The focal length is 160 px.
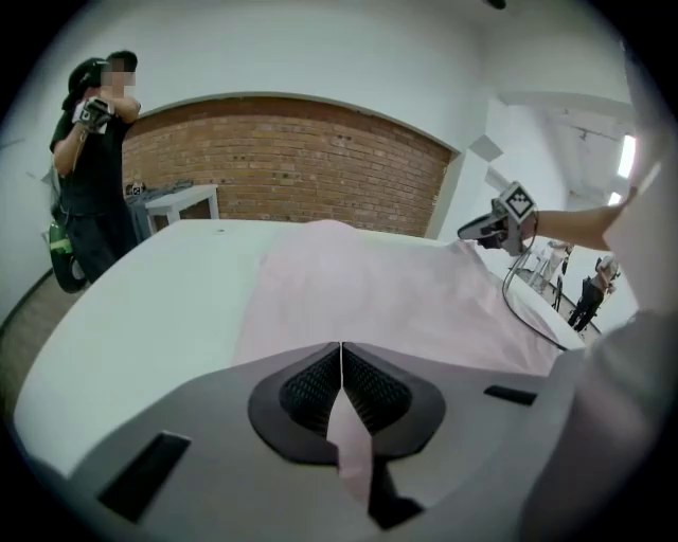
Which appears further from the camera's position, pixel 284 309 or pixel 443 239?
pixel 443 239

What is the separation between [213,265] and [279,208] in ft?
3.807

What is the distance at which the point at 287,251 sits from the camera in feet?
0.955

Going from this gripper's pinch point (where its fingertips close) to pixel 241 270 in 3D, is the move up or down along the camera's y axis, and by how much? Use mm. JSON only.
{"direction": "up", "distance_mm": 48}

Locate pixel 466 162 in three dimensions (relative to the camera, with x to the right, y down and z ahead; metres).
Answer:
(1.207, -0.992, 1.104)

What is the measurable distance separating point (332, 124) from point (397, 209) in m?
0.954

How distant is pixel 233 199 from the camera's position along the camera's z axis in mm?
1110

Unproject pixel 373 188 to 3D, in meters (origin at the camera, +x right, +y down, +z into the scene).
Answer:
(0.308, -0.696, 1.317)

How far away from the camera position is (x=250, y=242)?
31.1 cm

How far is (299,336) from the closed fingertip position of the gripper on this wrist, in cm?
7.9

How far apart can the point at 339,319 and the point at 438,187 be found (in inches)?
72.41

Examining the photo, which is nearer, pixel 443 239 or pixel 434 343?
pixel 434 343

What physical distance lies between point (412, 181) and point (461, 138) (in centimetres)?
66.3

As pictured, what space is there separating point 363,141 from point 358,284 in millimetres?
1341

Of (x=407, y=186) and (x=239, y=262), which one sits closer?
(x=239, y=262)

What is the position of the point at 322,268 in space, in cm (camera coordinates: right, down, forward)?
(-2.6, 0.2, 25.7)

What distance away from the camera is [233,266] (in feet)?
0.791

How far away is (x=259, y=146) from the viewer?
946 mm

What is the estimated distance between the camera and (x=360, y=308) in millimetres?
198

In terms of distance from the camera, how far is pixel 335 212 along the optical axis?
54.04 inches

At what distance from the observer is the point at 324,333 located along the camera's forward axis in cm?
16.9

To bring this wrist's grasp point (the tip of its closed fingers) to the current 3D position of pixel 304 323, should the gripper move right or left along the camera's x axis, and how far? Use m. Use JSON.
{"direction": "left", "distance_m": 0.048}

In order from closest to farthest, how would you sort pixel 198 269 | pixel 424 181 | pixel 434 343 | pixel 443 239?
pixel 434 343 < pixel 198 269 < pixel 424 181 < pixel 443 239

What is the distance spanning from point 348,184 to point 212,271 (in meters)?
1.285

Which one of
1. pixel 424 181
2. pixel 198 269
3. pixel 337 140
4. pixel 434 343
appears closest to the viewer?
pixel 434 343

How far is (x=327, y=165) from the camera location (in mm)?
1139

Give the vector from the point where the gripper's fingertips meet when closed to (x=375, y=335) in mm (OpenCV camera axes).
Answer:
(33, 22, 58)
